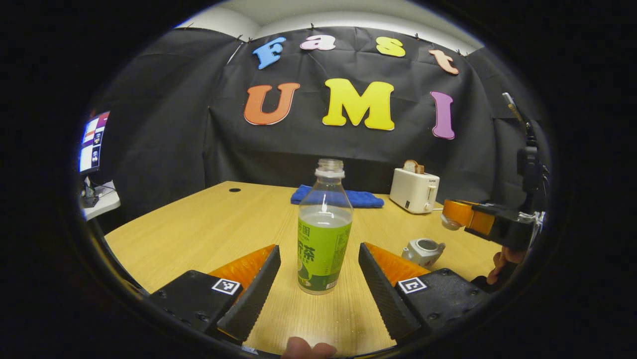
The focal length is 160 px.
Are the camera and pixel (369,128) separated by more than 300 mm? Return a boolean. True
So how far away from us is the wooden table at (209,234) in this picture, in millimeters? 266 mm.
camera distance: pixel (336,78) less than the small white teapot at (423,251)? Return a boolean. False
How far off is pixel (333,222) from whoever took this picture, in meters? 0.140 m.
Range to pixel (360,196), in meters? 0.560 m.
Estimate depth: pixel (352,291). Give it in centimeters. 17.1 cm.
